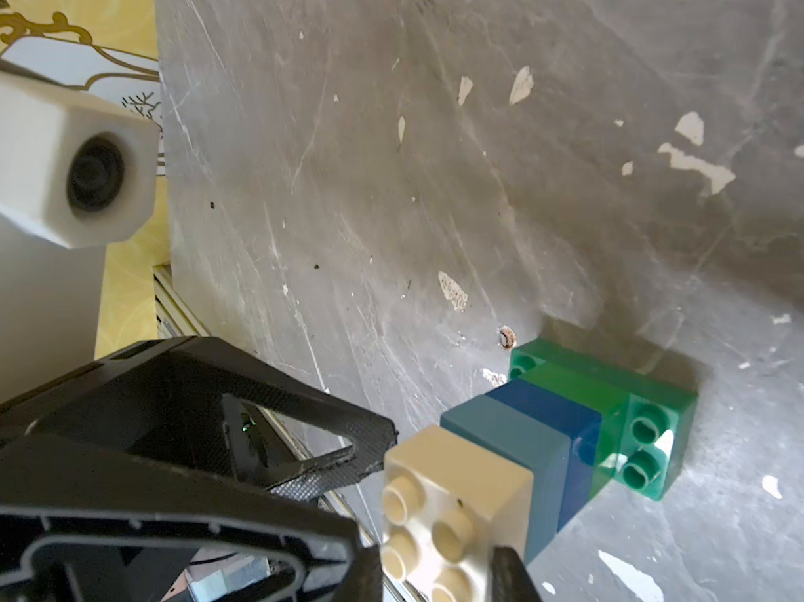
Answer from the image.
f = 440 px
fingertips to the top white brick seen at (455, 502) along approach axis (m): 0.010
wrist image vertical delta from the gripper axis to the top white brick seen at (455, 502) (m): 0.009 up
